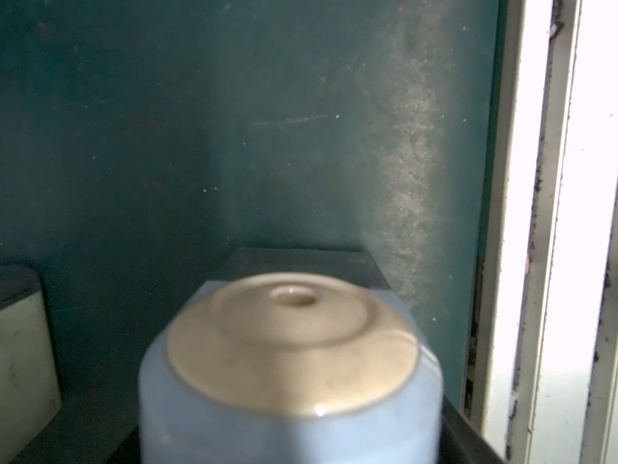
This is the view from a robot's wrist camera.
1. From this vantage point, how far off is the spot at [177, 284]? Roughly is fine. Spell it out.
Thirteen centimetres.
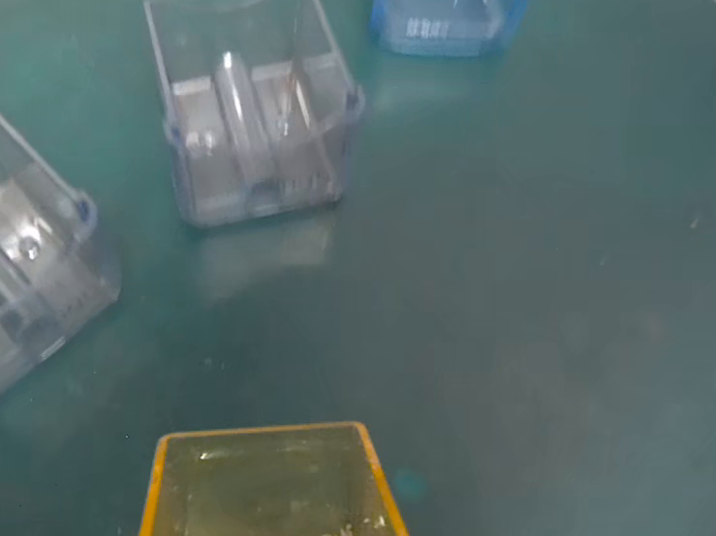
2. From this vantage point, how far off is the spot at [526, 366]? Roughly is fine. Spell it out.
Twenty-one centimetres.
